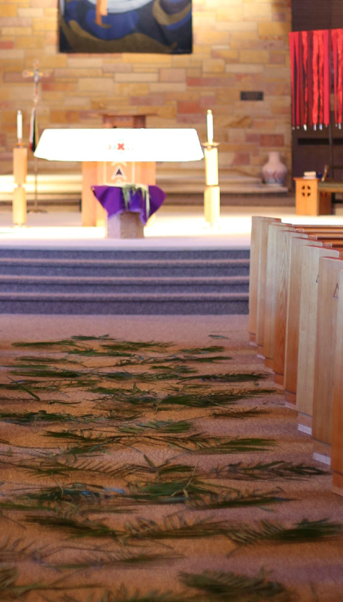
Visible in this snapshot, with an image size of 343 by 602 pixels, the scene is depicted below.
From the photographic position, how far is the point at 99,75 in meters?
15.0

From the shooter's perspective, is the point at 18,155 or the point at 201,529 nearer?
the point at 201,529

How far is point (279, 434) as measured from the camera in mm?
4416

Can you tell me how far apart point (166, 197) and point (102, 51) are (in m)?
1.94

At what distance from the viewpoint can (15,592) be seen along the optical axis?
108 inches

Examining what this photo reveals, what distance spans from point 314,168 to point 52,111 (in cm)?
325

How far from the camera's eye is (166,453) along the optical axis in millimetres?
4060

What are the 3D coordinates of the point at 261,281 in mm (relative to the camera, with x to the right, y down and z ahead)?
(450, -99, 6212)

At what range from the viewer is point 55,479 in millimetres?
3723

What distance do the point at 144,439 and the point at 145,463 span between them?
1.08ft

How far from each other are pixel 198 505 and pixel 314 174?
9.52 meters

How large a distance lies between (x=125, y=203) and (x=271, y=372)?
388 cm

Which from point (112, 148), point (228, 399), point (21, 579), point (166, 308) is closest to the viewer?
point (21, 579)

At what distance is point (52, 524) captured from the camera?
10.7ft

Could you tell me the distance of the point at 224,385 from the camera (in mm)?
5360

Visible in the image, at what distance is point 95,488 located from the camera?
11.9 ft

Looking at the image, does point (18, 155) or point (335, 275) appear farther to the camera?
point (18, 155)

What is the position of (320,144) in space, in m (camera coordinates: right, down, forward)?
(1.80, -1.90, 15.12)

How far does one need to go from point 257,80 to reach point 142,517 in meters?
12.2

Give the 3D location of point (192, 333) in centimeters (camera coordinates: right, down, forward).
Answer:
(11, 18, 694)

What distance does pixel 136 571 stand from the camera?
289 centimetres

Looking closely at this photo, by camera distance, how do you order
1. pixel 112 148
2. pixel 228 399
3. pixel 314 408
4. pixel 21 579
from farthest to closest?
pixel 112 148, pixel 228 399, pixel 314 408, pixel 21 579
